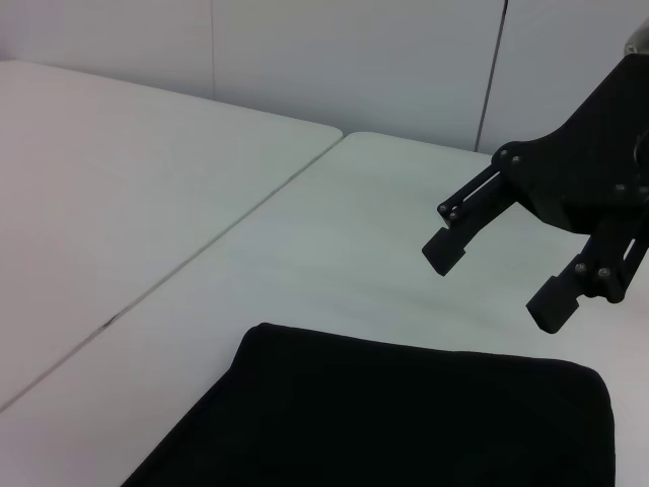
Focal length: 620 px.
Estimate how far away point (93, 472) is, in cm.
33.1
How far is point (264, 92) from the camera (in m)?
0.874
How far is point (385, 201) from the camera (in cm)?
63.9
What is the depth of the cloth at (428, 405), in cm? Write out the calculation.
True size ≈ 25.2 cm
Opposite edges: (196, 405), (609, 405)
Size in the image = 609 - 196 = 413 px
Distance from the camera = focal length * true size / size in the image = 620 * 25.2 / 413 = 37.8 cm
